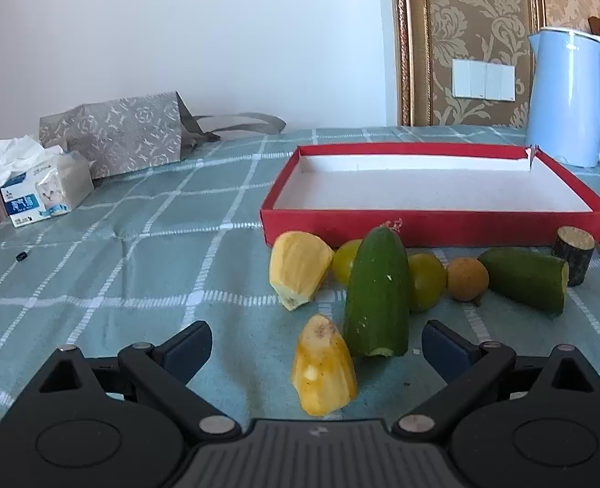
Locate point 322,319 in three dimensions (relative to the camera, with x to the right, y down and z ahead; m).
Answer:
(0.010, 0.034, 0.150)

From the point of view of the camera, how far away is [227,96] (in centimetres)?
75.1

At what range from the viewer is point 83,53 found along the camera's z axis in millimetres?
665

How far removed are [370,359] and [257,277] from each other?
0.352ft

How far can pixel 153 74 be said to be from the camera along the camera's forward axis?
0.71m

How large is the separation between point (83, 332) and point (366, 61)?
30.28 inches

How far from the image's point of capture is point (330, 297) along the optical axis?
0.22m

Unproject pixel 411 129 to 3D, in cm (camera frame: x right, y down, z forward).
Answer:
(21.8, -22.7, 62.2)

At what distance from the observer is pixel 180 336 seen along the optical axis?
0.12 m

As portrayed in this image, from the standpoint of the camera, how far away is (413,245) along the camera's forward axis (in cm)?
25.4

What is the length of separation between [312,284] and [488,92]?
72.8 centimetres

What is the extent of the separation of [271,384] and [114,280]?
0.17 meters

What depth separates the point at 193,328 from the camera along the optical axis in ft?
0.42

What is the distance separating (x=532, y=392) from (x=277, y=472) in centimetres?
5.9

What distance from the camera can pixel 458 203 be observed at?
12.34 inches

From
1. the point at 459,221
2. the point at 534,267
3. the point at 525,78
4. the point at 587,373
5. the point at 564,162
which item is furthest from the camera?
the point at 525,78

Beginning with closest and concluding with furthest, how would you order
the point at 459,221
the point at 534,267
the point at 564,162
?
the point at 534,267
the point at 459,221
the point at 564,162

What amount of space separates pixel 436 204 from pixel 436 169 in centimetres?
9.9

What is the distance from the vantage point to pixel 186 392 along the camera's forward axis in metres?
0.07

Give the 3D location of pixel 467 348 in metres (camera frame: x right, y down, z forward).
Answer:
(0.054, 0.034, 0.098)

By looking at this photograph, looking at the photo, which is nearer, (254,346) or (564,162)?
(254,346)

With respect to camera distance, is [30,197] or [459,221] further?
[30,197]

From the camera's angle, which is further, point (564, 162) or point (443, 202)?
point (564, 162)
